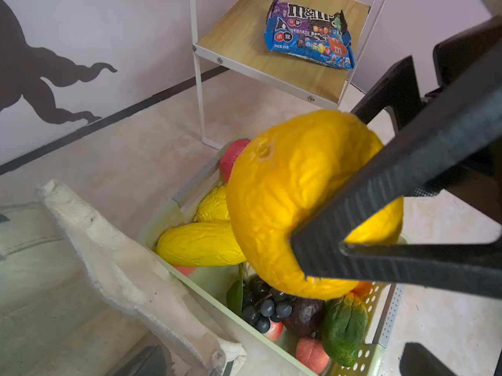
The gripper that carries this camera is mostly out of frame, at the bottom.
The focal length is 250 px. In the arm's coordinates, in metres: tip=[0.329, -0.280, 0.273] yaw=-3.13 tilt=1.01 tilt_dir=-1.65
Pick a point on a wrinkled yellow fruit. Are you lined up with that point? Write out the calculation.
Wrinkled yellow fruit: pixel (300, 159)
Where the gripper would land, going straight down: (247, 373)
Gap right in the picture ≈ 0.000 m
Gap up in the picture ≈ 0.051 m
Picture right, in the arm's axes = (cos(yaw), sin(yaw)) = (cos(-3.13), sin(-3.13)) = (-1.000, -0.012)
Picture up, in the arm's axes = (-sin(yaw), cos(yaw)) = (0.012, -1.000)
Move = gap right × picture right + gap up × picture up = 0.000 × (-1.000, -0.012) + 0.051 × (0.012, -1.000) = (0.001, -0.051) m
Target = tip + move = (0.329, -0.280) + (0.001, -0.051) = (0.330, -0.331) m
Length of the move = √(0.001² + (-0.051)²) = 0.051 m
Lined up (within 0.02 m)? 0.051 ≥ 0.02, so no
